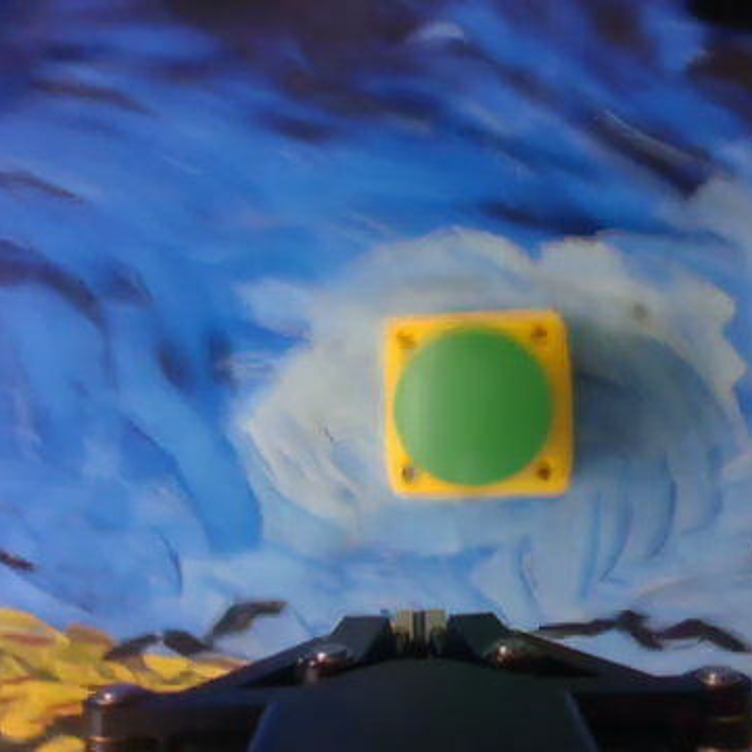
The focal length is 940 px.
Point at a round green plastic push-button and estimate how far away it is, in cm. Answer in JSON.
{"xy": [475, 393], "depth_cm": 34.1}
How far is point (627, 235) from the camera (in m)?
0.416
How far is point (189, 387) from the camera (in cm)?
44.3
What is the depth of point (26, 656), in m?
0.454
